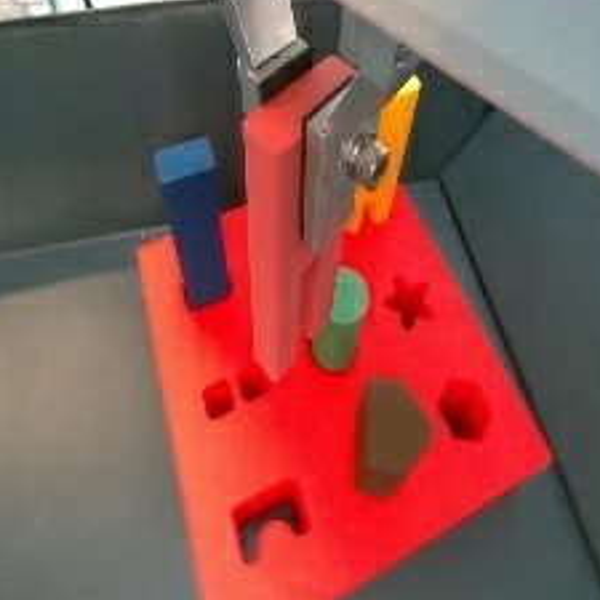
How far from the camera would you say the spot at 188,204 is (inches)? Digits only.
9.6
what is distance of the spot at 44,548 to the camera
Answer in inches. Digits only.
11.2
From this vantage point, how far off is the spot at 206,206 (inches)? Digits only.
9.9
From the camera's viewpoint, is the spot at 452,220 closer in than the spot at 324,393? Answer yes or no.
No.
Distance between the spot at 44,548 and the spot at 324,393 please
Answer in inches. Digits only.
8.3
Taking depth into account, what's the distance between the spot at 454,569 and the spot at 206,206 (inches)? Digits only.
9.9
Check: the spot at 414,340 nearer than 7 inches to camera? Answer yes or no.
No.
